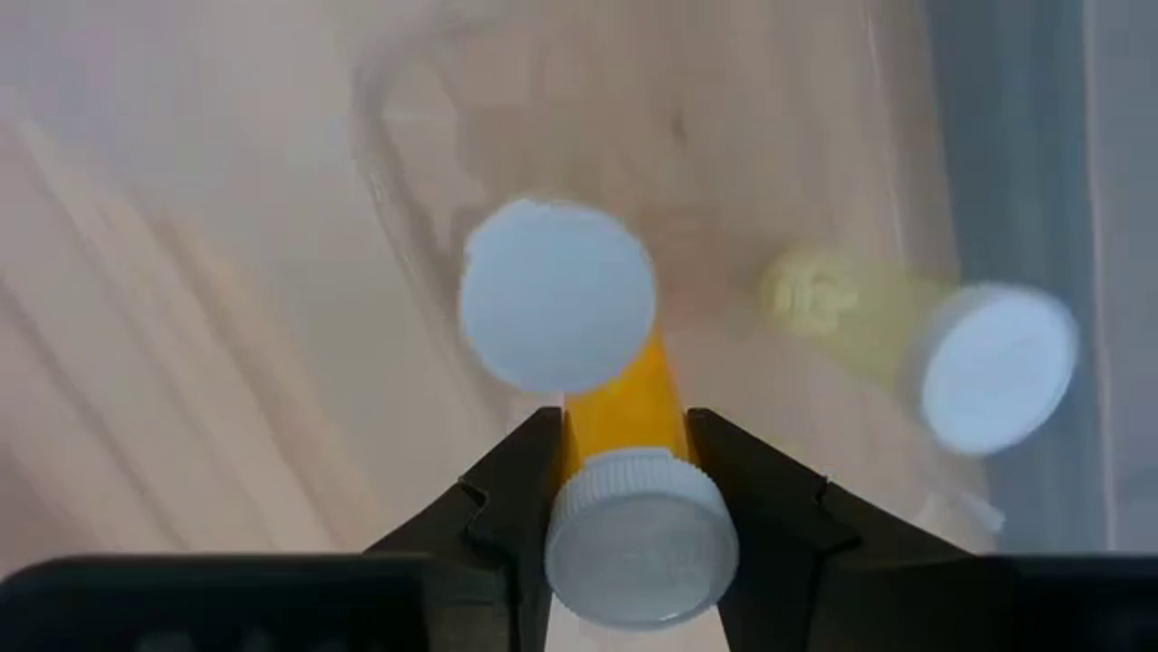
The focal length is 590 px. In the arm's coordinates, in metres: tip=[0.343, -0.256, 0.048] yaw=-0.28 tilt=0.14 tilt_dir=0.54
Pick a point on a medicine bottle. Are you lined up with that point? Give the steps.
Medicine bottle: pixel (641, 536)
Spot straight below the gripper: (632, 427)
Error right in the picture: about -0.005 m
Error up in the picture: about -0.001 m
Picture right, in the arm's axes = (cos(yaw), sin(yaw)) = (cos(-0.28), sin(-0.28)) = (0.961, -0.276)
Picture up, in the arm's axes = (-sin(yaw), cos(yaw)) = (0.276, 0.961)
Move = error right * picture right + error up * picture up = -0.005 * (0.961, -0.276) + (-0.001) * (0.276, 0.961) = (-0.005, 0.000) m
Target = tip + move = (0.343, -0.256) + (-0.005, 0.000) = (0.338, -0.256) m
Length of the move = sqrt((-0.005)^2 + 0.000^2) = 0.005 m
Lined up (within 0.02 m)? 0.005 < 0.02, so yes
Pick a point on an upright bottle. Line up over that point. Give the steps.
Upright bottle: pixel (556, 296)
Spot straight below the gripper: (632, 427)
Error right in the picture: about -0.016 m
Error up in the picture: about 0.029 m
Picture right, in the arm's axes = (cos(yaw), sin(yaw)) = (cos(-0.28), sin(-0.28)) = (0.961, -0.276)
Picture up, in the arm's axes = (-sin(yaw), cos(yaw)) = (0.276, 0.961)
Move = error right * picture right + error up * picture up = -0.016 * (0.961, -0.276) + 0.029 * (0.276, 0.961) = (-0.007, 0.032) m
Target = tip + move = (0.343, -0.256) + (-0.007, 0.032) = (0.336, -0.224) m
Length of the move = sqrt((-0.007)^2 + 0.032^2) = 0.033 m
Lined up to begin with (within 0.02 m)? 0.033 >= 0.02, so no
